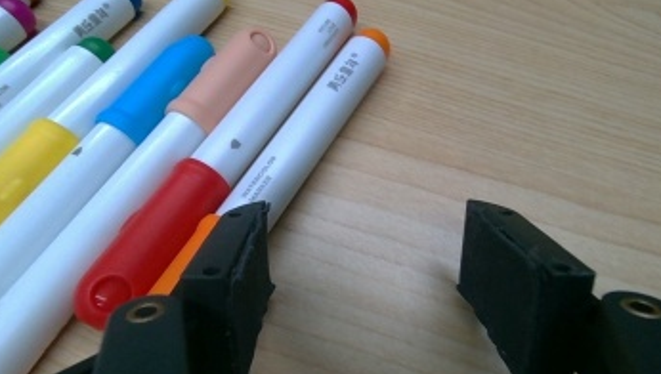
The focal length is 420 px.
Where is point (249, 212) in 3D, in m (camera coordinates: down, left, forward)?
(0.005, 0.017, 0.085)

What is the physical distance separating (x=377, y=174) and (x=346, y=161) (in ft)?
0.036

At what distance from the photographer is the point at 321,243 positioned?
119 millimetres

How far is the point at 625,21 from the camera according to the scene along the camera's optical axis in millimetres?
169

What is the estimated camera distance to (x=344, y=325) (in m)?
0.106

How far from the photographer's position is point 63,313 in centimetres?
10.1

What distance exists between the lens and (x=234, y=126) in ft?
0.410

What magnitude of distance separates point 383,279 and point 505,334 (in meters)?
0.042

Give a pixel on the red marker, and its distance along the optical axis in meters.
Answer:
[214, 186], 0.114 meters

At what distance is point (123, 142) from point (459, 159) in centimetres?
10.3

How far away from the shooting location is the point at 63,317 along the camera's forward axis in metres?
0.101

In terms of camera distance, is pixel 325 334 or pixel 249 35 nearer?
pixel 325 334

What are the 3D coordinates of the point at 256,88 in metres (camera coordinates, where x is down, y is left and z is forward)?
(-0.031, 0.023, 0.134)

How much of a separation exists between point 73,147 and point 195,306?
0.085 m

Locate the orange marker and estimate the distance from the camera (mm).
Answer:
(308, 134), 125 mm

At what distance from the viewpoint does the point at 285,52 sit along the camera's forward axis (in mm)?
141

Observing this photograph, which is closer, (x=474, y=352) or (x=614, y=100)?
(x=474, y=352)

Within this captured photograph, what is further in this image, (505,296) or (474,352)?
(474,352)

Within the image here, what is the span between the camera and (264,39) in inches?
5.87
